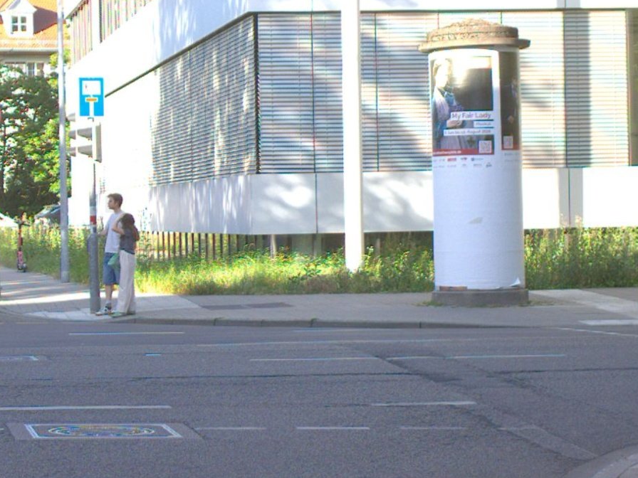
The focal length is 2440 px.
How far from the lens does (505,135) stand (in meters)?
36.3

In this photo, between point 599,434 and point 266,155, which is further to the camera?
point 266,155

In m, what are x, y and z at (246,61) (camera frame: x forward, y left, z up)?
(50.92, 1.50, 3.68)

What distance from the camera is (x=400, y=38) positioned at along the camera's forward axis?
156 ft

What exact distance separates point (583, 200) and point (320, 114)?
5.43 metres

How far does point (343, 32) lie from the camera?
47.3m

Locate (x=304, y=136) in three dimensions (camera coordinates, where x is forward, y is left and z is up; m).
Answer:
(47.18, 0.28, 1.95)

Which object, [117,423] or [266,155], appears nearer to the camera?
[117,423]

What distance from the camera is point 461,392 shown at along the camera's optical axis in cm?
1989

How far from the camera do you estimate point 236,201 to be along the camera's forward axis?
52.5 metres

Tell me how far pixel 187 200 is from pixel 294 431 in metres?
44.5

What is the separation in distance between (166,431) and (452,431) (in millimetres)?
1974

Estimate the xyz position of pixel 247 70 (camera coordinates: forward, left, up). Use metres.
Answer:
(51.00, 1.49, 3.52)

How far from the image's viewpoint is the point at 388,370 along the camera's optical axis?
22.7 meters

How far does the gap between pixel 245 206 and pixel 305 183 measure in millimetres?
3977

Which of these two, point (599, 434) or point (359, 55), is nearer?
point (599, 434)

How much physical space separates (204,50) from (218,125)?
8.50 ft

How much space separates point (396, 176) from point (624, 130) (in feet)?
15.2

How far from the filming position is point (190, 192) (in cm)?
6123

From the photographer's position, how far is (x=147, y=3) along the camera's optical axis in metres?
72.1

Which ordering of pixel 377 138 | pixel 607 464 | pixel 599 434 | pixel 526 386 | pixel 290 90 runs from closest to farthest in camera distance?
1. pixel 607 464
2. pixel 599 434
3. pixel 526 386
4. pixel 377 138
5. pixel 290 90

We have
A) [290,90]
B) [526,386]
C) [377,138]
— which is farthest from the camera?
[290,90]

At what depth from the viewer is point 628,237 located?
41025 mm
